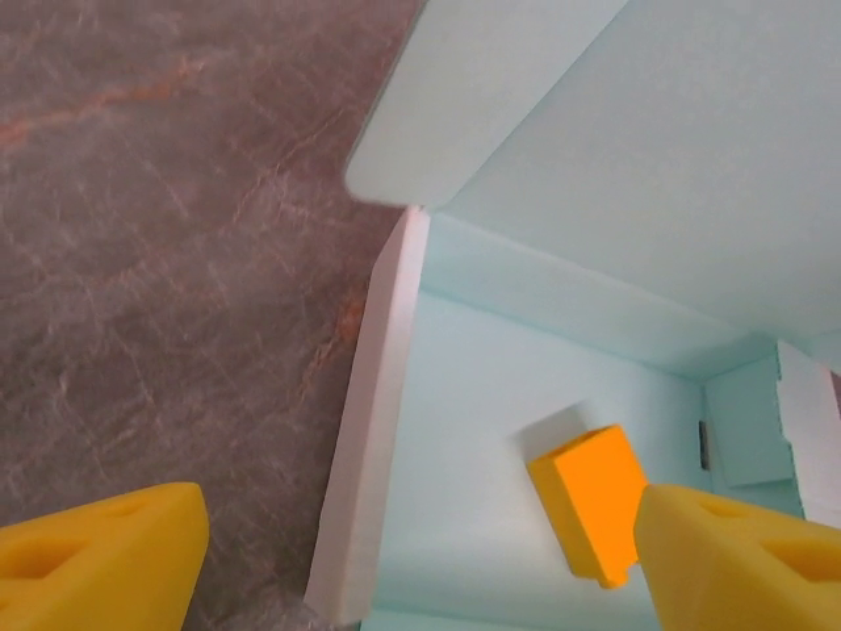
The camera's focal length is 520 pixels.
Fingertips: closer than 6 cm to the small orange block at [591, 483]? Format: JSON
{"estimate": false}
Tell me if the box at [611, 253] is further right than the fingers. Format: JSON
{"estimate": true}
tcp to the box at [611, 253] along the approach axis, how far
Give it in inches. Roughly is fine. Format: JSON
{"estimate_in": 3}
